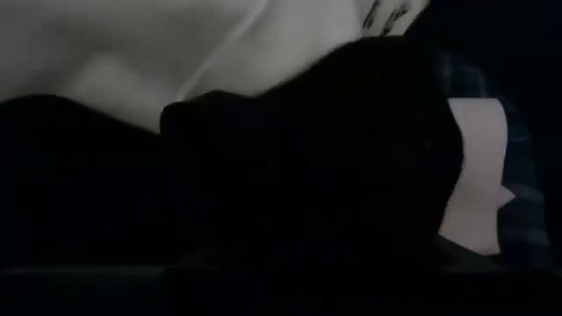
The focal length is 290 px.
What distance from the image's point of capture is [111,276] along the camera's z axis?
3.7 cm

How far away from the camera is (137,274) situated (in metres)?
0.037

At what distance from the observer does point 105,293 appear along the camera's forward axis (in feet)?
0.118
